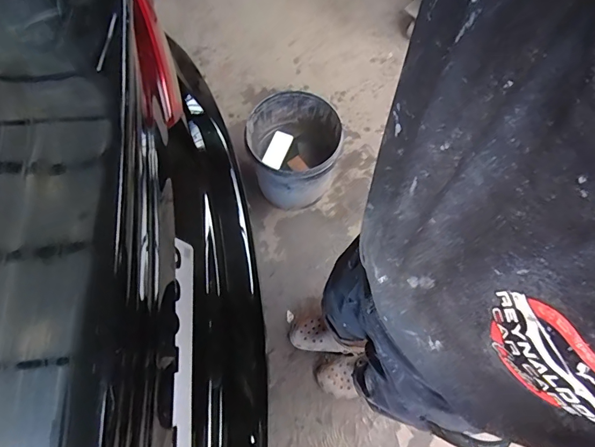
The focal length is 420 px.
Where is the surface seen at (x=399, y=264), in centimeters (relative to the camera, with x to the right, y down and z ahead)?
(8.8, 3.5, 36.1)

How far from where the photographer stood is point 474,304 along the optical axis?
0.902 ft

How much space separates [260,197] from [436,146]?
46.58 inches

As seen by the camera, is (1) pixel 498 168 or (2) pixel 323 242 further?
(2) pixel 323 242

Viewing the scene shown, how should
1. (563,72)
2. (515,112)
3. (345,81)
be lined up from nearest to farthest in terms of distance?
1. (563,72)
2. (515,112)
3. (345,81)

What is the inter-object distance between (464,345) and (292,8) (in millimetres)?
1886

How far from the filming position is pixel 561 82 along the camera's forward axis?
19.6 centimetres

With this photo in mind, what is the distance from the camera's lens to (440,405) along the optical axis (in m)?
0.504

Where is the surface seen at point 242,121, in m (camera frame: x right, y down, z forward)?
(-0.212, -0.392, 1.607)

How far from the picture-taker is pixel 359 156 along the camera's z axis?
1.593 meters

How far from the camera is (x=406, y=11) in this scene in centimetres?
179.9

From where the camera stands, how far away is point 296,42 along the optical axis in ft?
5.905

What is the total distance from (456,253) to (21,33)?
0.330 meters

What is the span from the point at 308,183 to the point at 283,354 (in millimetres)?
535

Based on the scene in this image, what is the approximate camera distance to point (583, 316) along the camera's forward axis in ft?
0.650

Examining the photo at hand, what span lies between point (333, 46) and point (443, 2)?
5.241 feet

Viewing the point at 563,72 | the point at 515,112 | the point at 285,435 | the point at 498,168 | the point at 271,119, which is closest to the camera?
the point at 563,72

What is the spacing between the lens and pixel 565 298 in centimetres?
20.7

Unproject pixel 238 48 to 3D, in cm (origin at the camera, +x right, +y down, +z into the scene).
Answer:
(-25.2, -74.2, 177.3)

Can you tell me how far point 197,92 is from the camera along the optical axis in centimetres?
79.3

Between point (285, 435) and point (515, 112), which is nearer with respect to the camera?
point (515, 112)

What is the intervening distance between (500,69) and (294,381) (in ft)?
3.961

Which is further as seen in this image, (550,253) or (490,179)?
(490,179)
